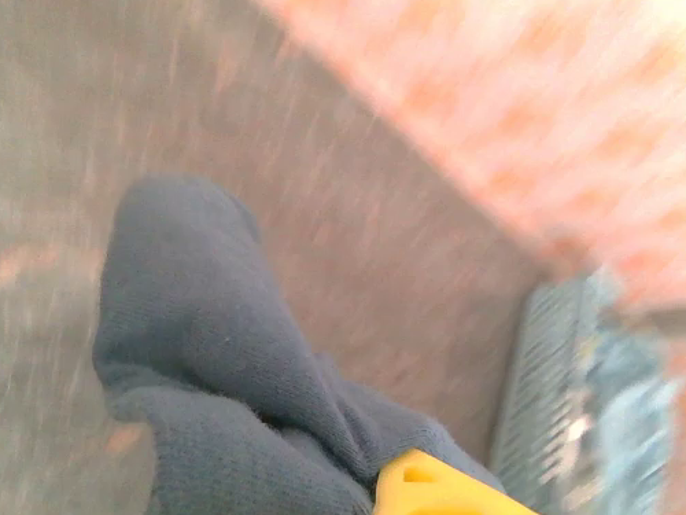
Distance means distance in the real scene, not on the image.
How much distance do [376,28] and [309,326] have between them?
0.253 metres

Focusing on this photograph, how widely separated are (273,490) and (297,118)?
40.3 cm

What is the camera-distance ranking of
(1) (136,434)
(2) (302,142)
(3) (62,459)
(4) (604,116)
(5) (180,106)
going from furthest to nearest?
(4) (604,116)
(2) (302,142)
(5) (180,106)
(1) (136,434)
(3) (62,459)

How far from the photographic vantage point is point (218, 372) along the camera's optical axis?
0.088m

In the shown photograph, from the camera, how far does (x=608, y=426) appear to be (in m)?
0.603

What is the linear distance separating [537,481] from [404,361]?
0.164 m

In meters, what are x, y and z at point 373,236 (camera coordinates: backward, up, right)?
(-0.479, 0.018, 0.028)

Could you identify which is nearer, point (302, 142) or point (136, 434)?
point (136, 434)

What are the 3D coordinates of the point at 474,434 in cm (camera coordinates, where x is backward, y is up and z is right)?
(-52.5, -17.6, 13.1)

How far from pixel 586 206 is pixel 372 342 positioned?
306mm

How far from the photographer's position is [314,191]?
1.454 feet

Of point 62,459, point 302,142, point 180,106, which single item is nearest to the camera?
point 62,459

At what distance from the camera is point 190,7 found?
39.5 centimetres

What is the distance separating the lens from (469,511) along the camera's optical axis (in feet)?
0.229

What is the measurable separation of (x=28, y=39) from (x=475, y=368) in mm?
457

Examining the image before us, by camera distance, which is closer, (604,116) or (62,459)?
(62,459)

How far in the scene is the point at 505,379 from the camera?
1.892 ft

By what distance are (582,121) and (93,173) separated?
0.407 meters

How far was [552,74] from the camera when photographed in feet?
1.487

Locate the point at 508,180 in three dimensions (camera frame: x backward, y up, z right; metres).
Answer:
(-0.584, 0.083, 0.180)

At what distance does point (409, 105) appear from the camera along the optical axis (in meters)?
0.524

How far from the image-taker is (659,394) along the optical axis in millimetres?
624

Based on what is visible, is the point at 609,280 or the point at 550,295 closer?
the point at 550,295
